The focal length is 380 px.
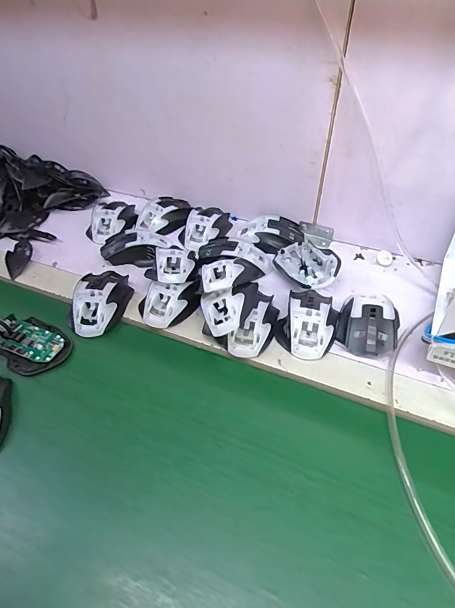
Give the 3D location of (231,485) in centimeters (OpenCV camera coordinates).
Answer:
(0.4, 17.7, 37.4)

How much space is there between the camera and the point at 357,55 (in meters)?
0.472

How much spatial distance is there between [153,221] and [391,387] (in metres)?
0.463

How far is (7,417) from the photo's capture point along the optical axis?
1.366 feet

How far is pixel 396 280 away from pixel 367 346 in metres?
0.174

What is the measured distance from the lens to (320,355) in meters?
0.476

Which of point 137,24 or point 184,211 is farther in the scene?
point 184,211

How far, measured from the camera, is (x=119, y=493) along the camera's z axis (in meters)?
0.374

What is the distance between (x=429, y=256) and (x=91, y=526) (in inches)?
22.85

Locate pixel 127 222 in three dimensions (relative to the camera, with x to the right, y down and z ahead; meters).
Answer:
(-0.176, -0.144, 0.676)

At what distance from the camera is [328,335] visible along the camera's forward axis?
48.1 cm

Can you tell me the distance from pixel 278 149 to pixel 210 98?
0.418 feet

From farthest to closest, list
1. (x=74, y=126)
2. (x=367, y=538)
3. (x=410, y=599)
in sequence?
(x=74, y=126)
(x=367, y=538)
(x=410, y=599)

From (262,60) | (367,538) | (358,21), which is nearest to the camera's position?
(367,538)

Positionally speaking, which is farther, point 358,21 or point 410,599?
point 358,21

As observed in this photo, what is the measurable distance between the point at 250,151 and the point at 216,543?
534 millimetres

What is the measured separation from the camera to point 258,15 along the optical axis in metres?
0.481

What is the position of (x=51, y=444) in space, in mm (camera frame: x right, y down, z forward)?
(-186, 148, 404)

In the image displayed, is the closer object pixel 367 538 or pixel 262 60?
pixel 367 538

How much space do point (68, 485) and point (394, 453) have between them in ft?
1.074

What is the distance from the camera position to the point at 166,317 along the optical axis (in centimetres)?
51.1

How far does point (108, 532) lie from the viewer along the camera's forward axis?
350 mm

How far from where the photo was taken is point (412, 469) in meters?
0.380
